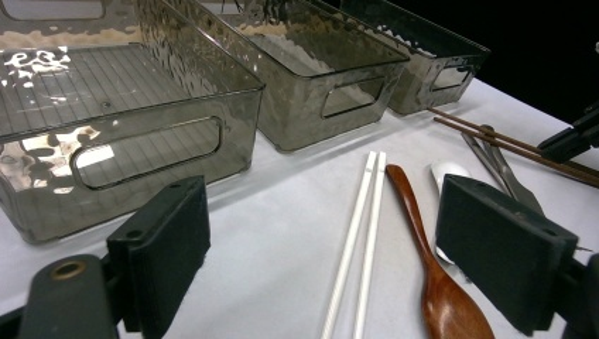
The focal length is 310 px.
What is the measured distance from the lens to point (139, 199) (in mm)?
195

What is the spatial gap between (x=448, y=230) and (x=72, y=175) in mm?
175

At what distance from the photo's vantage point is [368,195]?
0.260 meters

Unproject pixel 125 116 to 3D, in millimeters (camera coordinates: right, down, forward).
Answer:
(-88, -27, 155)

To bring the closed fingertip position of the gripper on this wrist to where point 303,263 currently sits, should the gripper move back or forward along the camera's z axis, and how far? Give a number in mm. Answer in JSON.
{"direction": "forward", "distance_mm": 86}

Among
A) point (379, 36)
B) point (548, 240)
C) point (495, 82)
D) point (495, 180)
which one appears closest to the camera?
point (548, 240)

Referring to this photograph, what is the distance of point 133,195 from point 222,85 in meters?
0.113

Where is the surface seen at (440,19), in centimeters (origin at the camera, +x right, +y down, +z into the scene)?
(32.5, -34.3, 69.4)

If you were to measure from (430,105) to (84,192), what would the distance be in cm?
38.4

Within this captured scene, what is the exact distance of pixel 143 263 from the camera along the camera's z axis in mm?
62

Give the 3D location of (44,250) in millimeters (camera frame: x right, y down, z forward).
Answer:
(-143, 46, 170)

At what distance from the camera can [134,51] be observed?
14.07 inches

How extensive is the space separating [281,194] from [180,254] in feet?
0.540

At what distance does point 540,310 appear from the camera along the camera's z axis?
0.216 ft

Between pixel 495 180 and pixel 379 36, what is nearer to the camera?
pixel 495 180

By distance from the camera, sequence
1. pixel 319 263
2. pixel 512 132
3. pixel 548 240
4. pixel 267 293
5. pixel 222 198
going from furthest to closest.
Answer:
pixel 512 132 → pixel 222 198 → pixel 319 263 → pixel 267 293 → pixel 548 240

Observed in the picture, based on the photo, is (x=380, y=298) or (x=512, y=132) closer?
(x=380, y=298)

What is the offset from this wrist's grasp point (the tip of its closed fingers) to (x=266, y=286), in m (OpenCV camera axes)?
(-0.030, 0.063, 0.070)

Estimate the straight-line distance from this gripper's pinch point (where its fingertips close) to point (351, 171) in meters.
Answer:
0.171

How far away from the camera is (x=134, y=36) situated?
36.6 cm

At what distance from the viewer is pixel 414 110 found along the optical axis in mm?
381

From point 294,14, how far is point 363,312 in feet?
1.345

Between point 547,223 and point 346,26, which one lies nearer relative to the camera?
point 547,223

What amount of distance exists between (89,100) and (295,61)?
10.45 inches

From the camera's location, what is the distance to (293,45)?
0.458 metres

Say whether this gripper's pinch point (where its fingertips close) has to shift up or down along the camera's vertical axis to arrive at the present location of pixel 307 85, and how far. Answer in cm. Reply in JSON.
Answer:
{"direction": "up", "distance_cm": 7.0}

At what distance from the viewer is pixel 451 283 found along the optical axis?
196mm
